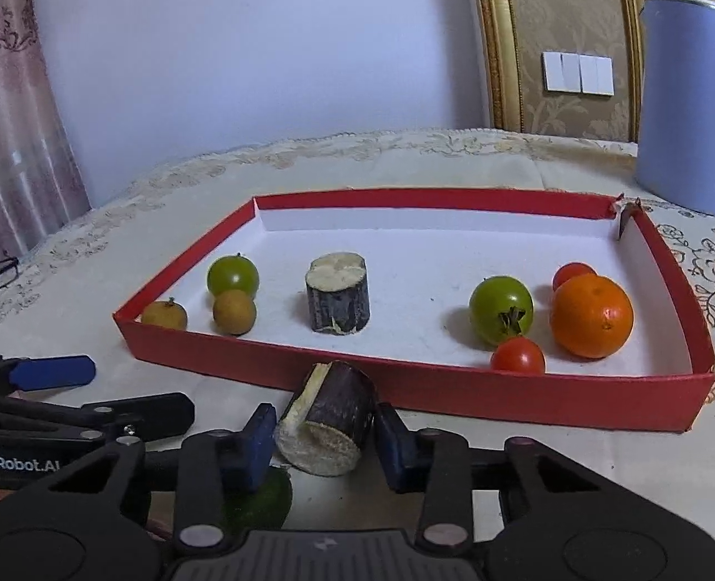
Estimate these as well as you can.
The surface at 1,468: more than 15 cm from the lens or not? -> No
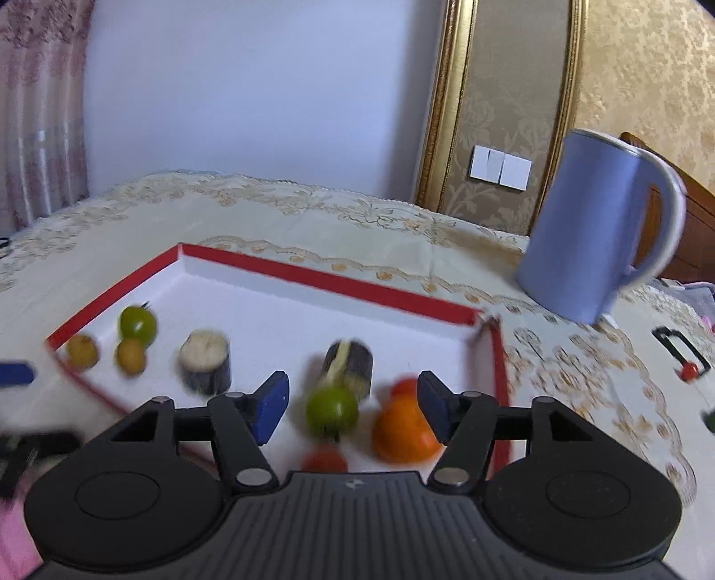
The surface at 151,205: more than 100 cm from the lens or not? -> No
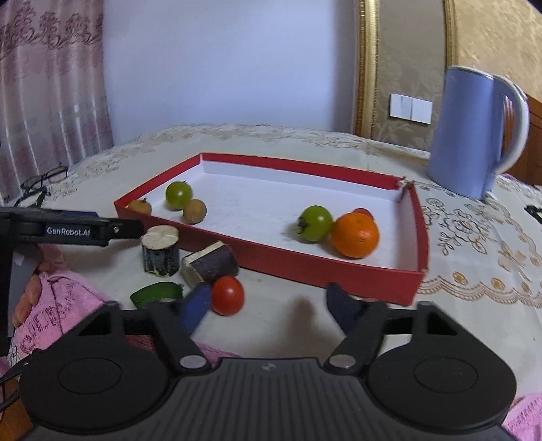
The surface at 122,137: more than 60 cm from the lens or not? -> Yes
